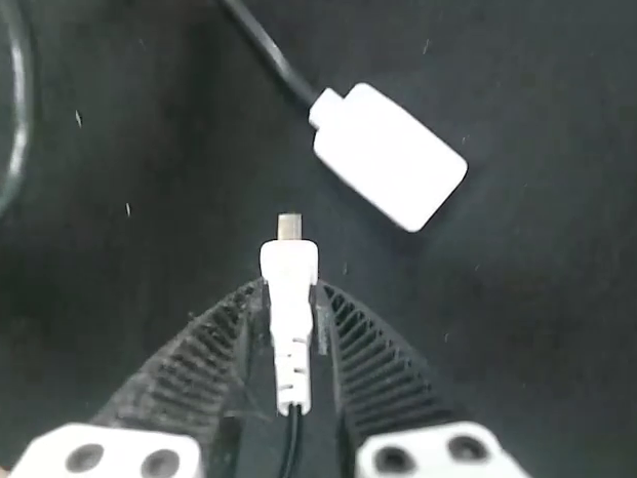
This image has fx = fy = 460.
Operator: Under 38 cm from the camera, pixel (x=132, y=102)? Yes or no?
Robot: yes
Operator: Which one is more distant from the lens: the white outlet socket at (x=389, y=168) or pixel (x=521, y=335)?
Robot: pixel (x=521, y=335)
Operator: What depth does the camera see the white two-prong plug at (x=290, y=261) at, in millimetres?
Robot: approx. 126 mm
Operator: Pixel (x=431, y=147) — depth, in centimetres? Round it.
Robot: approx. 16 cm
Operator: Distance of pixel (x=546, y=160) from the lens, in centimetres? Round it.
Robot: approx. 17 cm
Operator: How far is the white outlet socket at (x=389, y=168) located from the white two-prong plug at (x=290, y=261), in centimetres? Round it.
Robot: approx. 5 cm
